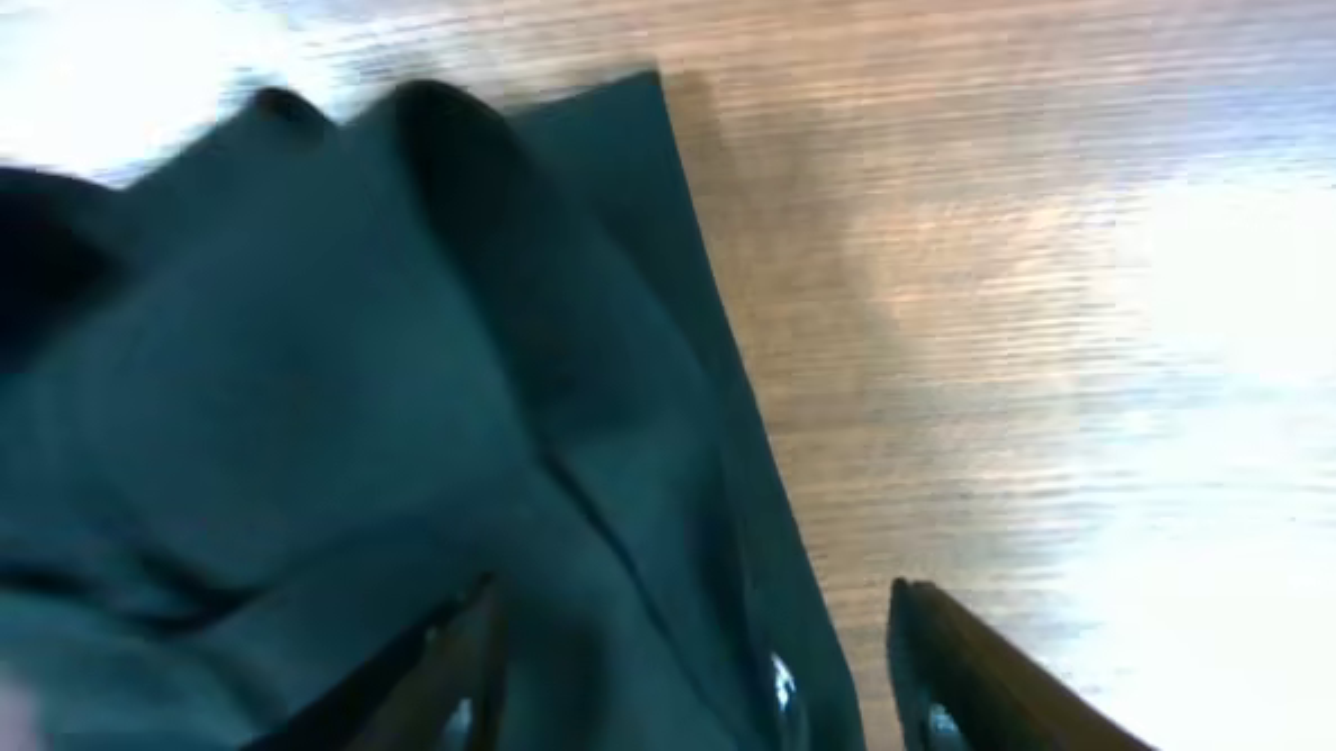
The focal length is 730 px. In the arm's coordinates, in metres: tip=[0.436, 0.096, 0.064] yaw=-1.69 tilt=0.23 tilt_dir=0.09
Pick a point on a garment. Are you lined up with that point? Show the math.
Garment: pixel (376, 390)
Going straight down, the gripper lands at: (729, 436)
Gap right in the image ≈ -0.080 m
Gap up in the image ≈ 0.009 m
Image right, in the arm's axes = (cos(yaw), sin(yaw)) = (cos(-1.69), sin(-1.69)) = (-0.119, -0.993)
Image up, in the arm's axes = (-sin(yaw), cos(yaw)) = (0.993, -0.119)
Move = gap right * image right + gap up * image up = -0.080 * (-0.119, -0.993) + 0.009 * (0.993, -0.119) = (0.018, 0.078) m
Target = tip + move = (0.436, 0.096) + (0.018, 0.078) = (0.454, 0.174) m
Distance to move = sqrt(0.018^2 + 0.078^2) = 0.080 m
Lined up (within 0.02 m)? 0.080 >= 0.02, so no
